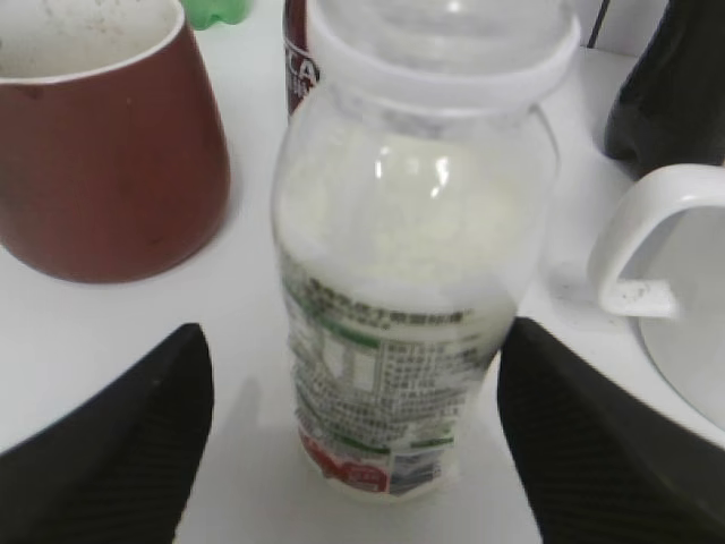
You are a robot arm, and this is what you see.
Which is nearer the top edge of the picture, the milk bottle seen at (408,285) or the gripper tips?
the milk bottle seen at (408,285)
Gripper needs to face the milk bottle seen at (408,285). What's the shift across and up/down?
0.8 centimetres right; 3.1 centimetres up
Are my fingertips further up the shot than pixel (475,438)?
yes
